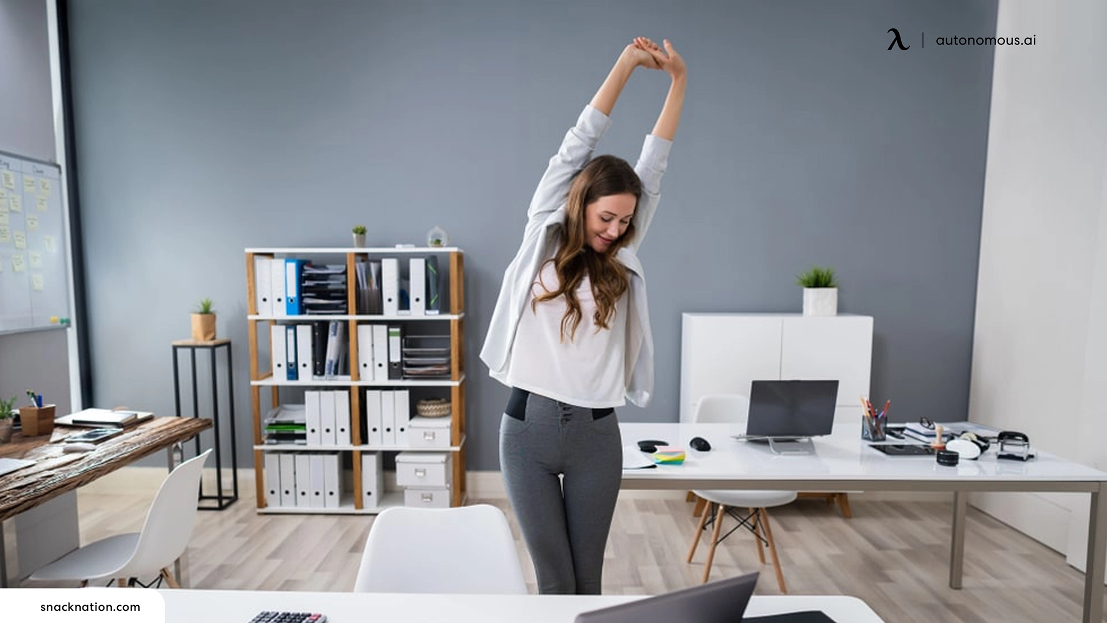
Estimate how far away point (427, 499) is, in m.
3.83
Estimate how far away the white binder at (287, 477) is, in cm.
385.0
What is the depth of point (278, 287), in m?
3.76
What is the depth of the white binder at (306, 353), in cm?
380.3
